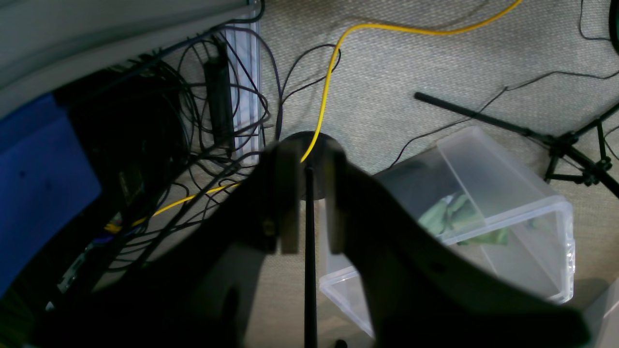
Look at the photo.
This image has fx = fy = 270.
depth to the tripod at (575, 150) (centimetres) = 65.1
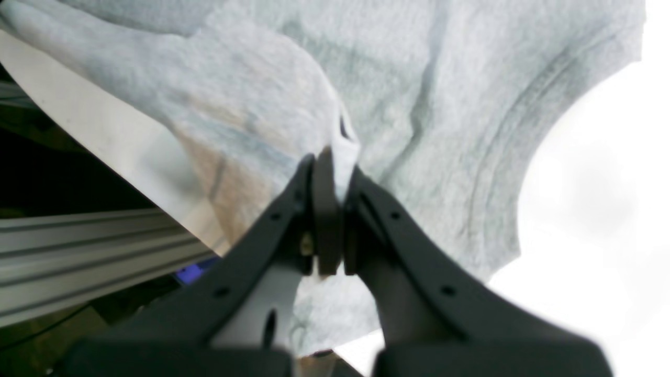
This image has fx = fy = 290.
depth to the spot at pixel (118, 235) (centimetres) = 28.2
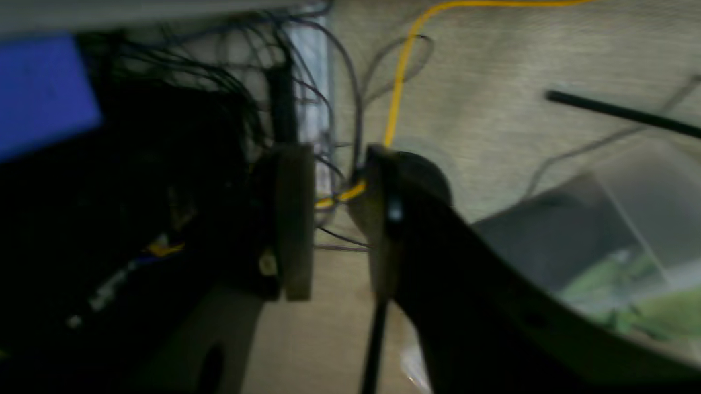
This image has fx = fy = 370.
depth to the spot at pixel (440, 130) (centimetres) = 67.2
